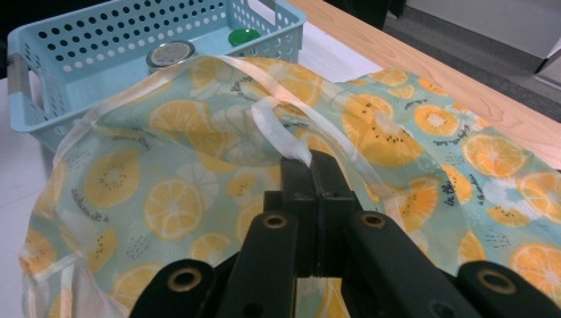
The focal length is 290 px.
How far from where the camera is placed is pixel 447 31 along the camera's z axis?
150.8cm

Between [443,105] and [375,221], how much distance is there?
30.0cm

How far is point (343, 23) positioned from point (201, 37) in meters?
0.24

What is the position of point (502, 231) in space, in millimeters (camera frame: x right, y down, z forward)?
(182, 59, 234)

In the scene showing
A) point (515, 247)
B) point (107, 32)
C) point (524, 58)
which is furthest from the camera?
point (524, 58)

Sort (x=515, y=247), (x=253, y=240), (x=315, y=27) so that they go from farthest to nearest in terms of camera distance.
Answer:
1. (x=315, y=27)
2. (x=515, y=247)
3. (x=253, y=240)

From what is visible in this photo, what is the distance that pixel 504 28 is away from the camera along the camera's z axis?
1.31 meters

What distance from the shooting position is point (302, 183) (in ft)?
0.29

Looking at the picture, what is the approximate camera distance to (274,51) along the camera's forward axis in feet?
1.03

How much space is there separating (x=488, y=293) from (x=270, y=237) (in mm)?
43

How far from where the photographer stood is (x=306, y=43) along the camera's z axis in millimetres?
433

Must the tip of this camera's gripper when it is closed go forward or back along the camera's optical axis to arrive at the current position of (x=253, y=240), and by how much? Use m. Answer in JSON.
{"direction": "back", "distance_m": 0.047}

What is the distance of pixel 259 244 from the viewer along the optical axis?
0.209ft

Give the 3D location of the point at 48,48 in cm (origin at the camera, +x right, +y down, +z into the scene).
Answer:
(-29.8, -14.2, 36.8)

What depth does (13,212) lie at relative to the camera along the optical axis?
0.917 feet

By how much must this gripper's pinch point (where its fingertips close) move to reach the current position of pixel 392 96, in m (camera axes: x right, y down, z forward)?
(0.120, -0.078, 0.218)

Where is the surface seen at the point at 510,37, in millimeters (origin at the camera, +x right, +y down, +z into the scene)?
(1055, -554, 1310)

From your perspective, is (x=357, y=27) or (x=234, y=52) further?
(x=357, y=27)

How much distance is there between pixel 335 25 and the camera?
1.625ft

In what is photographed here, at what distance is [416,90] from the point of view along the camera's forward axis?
0.33 m

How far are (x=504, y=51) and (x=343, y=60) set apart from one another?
4.587ft

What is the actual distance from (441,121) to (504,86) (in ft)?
4.28

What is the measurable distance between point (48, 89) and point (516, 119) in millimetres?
549

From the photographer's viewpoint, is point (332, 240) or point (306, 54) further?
point (306, 54)

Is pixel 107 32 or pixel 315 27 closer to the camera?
pixel 107 32

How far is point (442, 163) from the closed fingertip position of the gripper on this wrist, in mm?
219

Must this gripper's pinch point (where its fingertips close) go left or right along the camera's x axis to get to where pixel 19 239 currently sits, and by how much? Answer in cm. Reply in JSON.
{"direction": "left", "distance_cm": 24.8}
